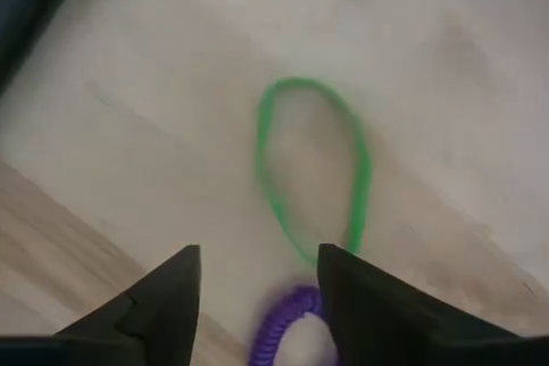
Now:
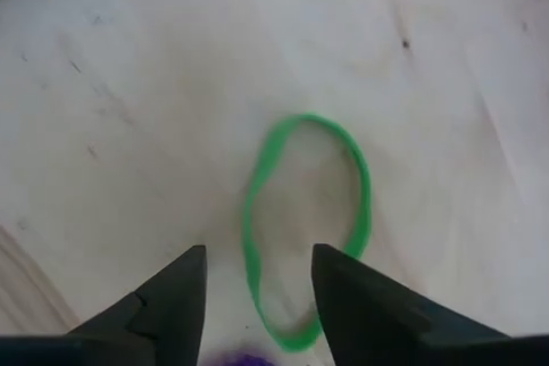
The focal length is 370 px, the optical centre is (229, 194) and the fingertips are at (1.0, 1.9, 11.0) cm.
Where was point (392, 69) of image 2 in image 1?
[349, 19]
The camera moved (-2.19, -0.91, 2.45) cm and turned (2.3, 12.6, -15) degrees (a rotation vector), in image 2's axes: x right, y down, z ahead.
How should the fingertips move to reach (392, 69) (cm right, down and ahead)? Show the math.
In image 1: (349, 19)
Lens distortion: small
With the camera's turn undone = (349, 19) rotated by (-2.3, -12.6, 15) degrees = (299, 70)
Parallax in x = 299 − 392 = -93 px
Pixels from centre = 299 − 229 = 70 px
Depth = (focal length × move right − pixels from centre × move ahead) ÷ parallax = (370 × (-2.19) − 70 × 2.45) ÷ (-93) = (-810.3 − 171.5) ÷ (-93) = -981.8 ÷ (-93) = 10.6 cm
Right of the camera = (x − centre x) × depth ÷ focal length = (392 − 229) × 10.6 ÷ 370 = 4.7 cm
Down from the camera = (y − centre y) × depth ÷ focal length = (69 − 194) × 10.6 ÷ 370 = -3.6 cm
From the fingertips = (right, down, depth) − fingertips = (4.7, -3.6, 10.6) − (1.0, 1.9, 11.0) = (3.7, -5.5, -0.4) cm
Between the fingers? no
